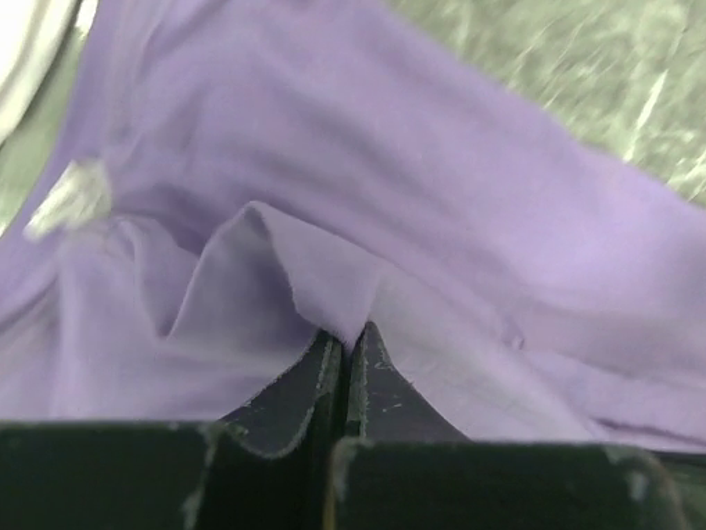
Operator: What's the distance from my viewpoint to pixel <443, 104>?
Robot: approximately 9.8 inches
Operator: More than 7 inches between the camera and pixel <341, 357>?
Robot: no
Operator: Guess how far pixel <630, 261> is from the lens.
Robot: approximately 12.4 inches
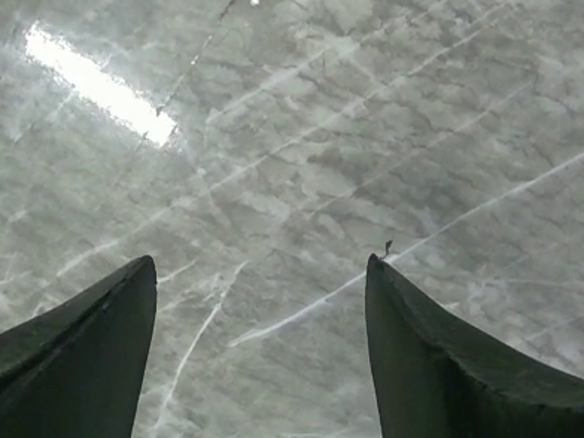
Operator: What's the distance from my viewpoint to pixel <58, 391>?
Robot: approximately 3.4 inches
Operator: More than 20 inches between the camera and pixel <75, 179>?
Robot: no
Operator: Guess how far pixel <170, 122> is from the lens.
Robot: approximately 11.0 inches
